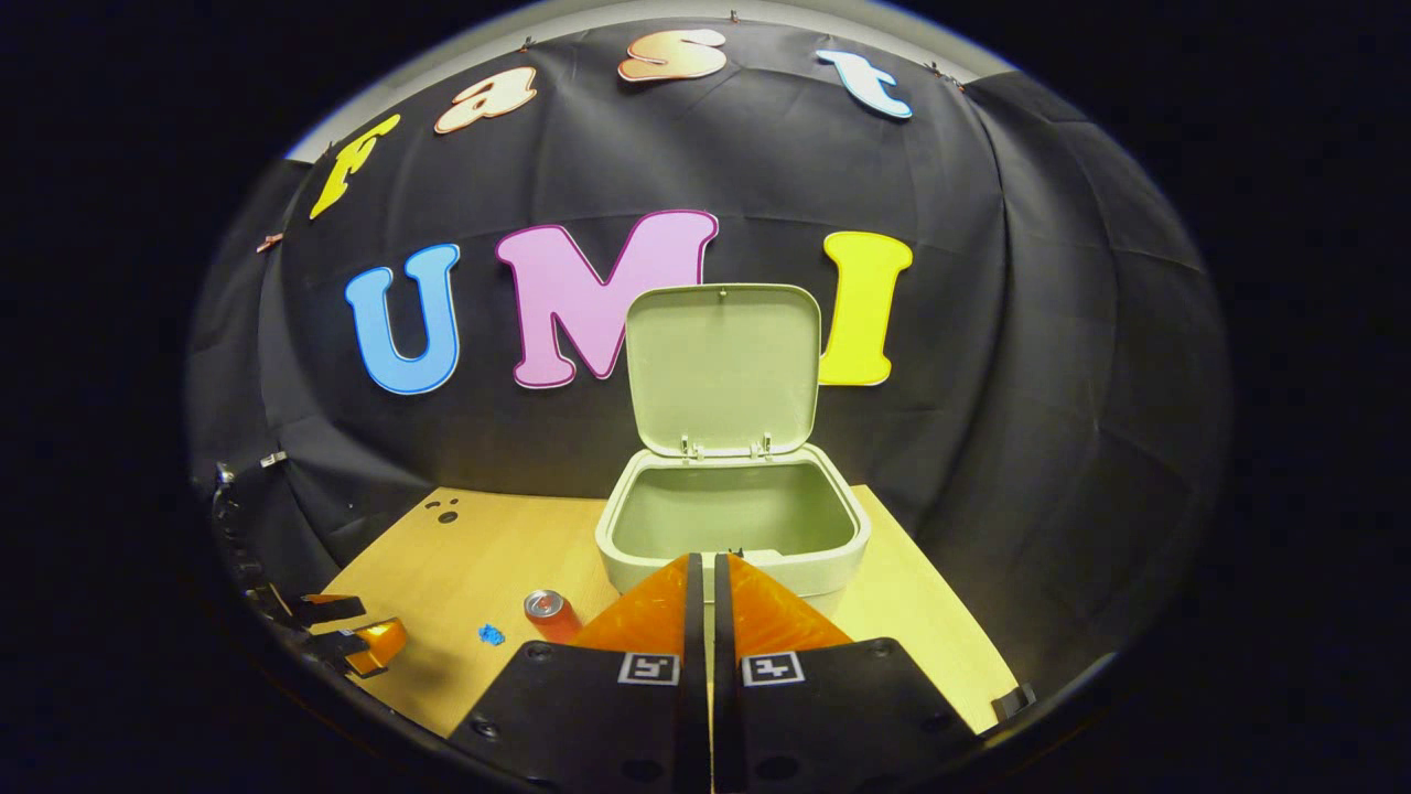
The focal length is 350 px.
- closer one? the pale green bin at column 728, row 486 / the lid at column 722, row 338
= lid
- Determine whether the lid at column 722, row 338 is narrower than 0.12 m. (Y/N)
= N.
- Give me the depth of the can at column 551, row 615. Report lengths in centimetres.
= 32
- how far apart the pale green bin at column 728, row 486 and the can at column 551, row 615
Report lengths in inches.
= 11
